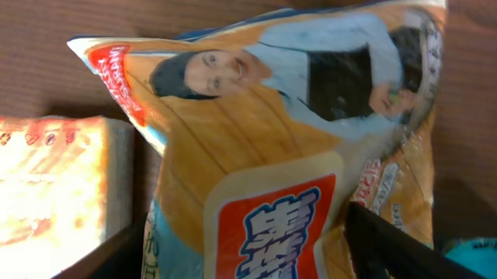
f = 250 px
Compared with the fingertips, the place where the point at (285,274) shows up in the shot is lower.
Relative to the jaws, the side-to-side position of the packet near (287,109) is 11 mm to the right.
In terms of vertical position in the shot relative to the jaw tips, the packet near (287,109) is further up.
